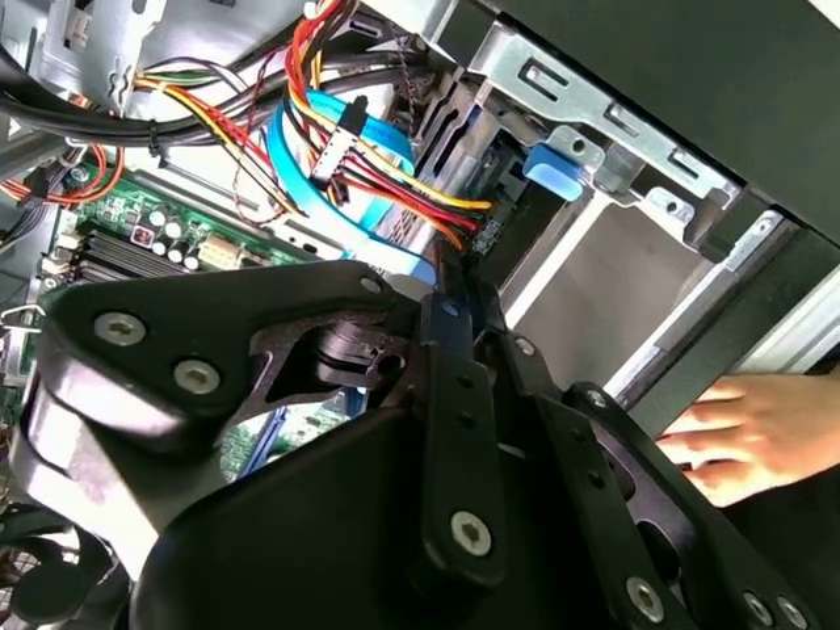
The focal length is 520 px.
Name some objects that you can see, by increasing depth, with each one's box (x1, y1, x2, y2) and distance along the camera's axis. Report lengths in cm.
- metal drive bracket: [469, 24, 739, 207], 11.9 cm
- blue plastic latch: [522, 144, 584, 201], 13.9 cm
- blue flat cable: [268, 91, 434, 282], 15.4 cm
- black cable: [0, 46, 390, 134], 19.8 cm
- black cable: [218, 51, 428, 116], 20.2 cm
- black cable: [0, 52, 394, 146], 20.3 cm
- metal drive bracket: [41, 0, 167, 113], 20.3 cm
- black cable: [178, 67, 433, 146], 21.7 cm
- black cable: [228, 20, 299, 72], 25.2 cm
- green motherboard: [0, 175, 346, 480], 28.2 cm

